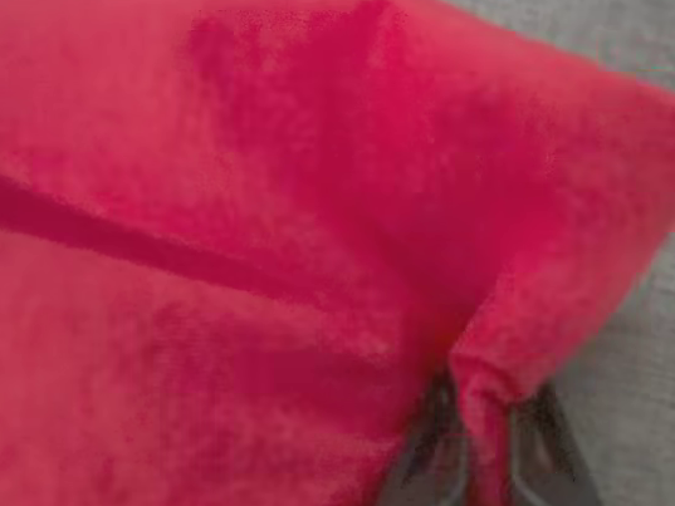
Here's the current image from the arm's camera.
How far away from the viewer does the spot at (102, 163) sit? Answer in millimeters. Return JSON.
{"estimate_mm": 99}
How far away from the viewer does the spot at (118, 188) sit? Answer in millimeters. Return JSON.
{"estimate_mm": 99}
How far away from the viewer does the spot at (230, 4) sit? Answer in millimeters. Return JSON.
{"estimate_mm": 90}
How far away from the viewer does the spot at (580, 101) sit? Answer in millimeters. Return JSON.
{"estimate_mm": 77}
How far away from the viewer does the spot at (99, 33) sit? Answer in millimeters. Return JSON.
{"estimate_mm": 97}
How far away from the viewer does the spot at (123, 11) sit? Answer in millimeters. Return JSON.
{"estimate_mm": 95}
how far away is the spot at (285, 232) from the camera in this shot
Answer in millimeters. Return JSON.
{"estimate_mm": 92}
